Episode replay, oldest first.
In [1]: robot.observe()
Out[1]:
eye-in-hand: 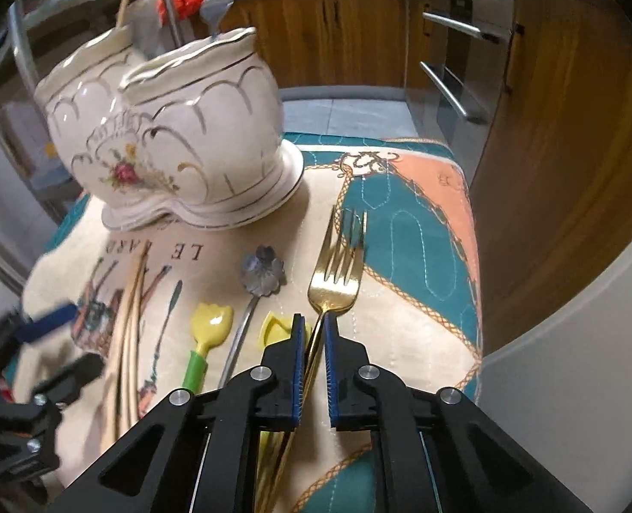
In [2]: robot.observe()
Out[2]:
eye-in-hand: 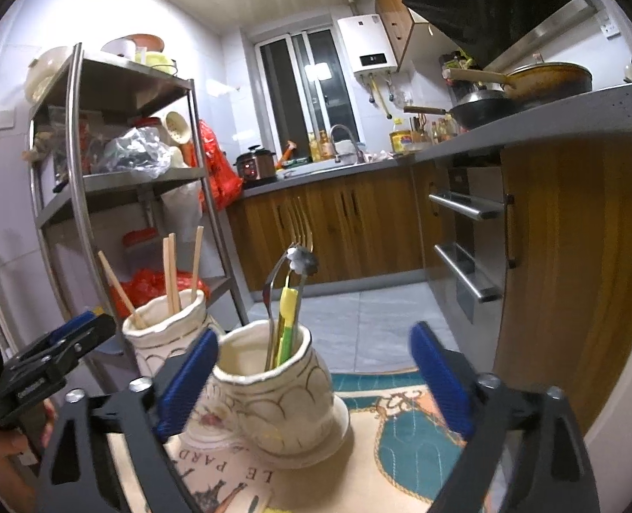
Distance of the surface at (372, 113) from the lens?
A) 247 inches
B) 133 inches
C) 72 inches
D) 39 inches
C
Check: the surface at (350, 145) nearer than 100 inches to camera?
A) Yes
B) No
A
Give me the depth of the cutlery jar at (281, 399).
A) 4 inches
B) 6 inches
B
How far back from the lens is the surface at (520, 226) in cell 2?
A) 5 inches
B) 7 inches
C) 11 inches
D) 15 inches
D
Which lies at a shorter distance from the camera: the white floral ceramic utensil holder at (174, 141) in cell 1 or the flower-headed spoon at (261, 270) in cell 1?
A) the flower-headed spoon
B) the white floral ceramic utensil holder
B
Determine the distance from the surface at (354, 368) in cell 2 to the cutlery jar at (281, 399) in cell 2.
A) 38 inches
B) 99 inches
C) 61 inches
A
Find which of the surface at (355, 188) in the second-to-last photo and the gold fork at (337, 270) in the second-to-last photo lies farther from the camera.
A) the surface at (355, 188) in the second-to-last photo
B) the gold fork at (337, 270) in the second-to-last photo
A
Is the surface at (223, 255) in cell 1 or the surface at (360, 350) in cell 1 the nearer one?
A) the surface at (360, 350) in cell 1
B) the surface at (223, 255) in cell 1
A
